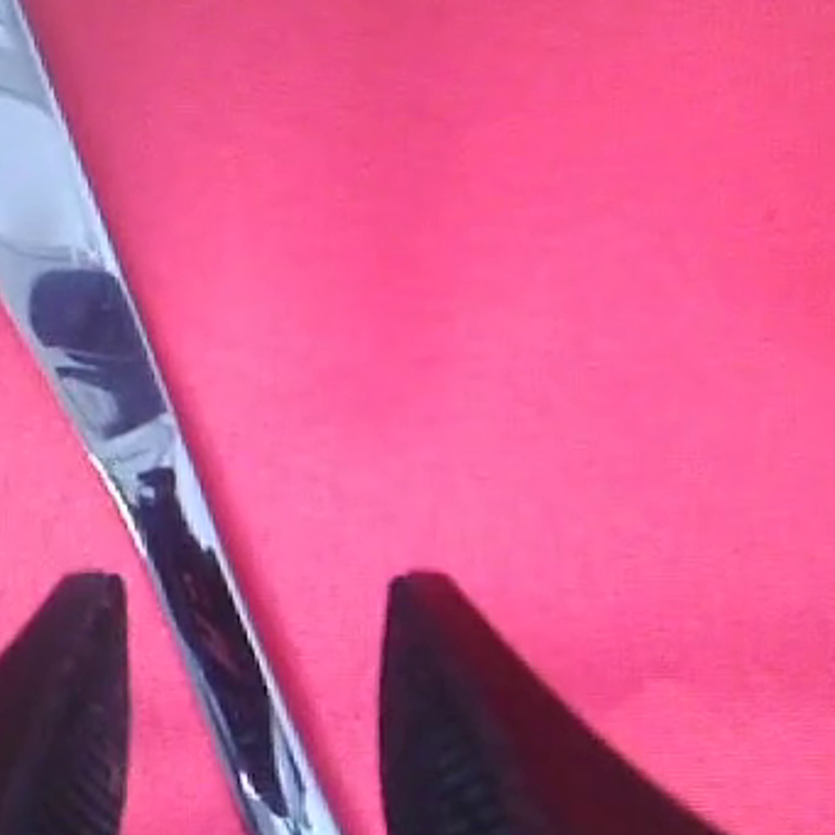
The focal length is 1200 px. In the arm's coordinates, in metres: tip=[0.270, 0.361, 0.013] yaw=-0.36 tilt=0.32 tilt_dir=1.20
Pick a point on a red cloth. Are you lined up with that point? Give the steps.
Red cloth: at (561, 145)
Going straight down, the gripper lands at: (256, 590)
Gap right in the image: about 0.037 m
Gap up in the image: about 0.056 m
Image right, in the arm's axes = (cos(yaw), sin(yaw)) = (cos(-0.36), sin(-0.36)) = (0.936, -0.352)
Image up, in the arm's axes = (-sin(yaw), cos(yaw)) = (0.352, 0.936)
Move = gap right * image right + gap up * image up = 0.037 * (0.936, -0.352) + 0.056 * (0.352, 0.936) = (0.054, 0.039) m
Goal = tip + move = (0.270, 0.361) + (0.054, 0.039) = (0.324, 0.400) m
Length of the move = sqrt(0.054^2 + 0.039^2) = 0.067 m
Lined up (within 0.02 m)? 0.067 >= 0.02, so no
